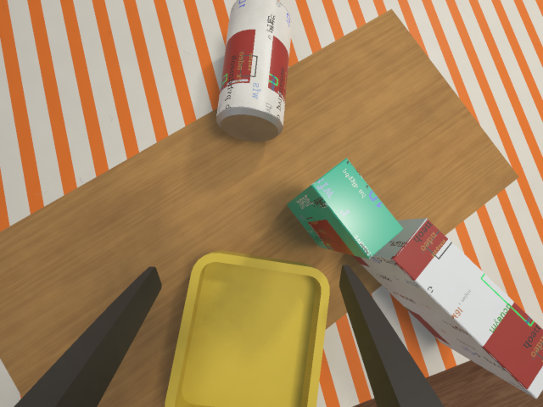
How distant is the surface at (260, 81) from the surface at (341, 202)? 13.0 centimeters.
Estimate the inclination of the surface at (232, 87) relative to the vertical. 57°.
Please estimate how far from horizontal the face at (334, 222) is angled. 89°.
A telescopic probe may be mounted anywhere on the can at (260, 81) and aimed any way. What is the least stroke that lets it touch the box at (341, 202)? 6.2 centimeters.
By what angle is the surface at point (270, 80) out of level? 28°.
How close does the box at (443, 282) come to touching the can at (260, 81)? 13.9 centimeters.
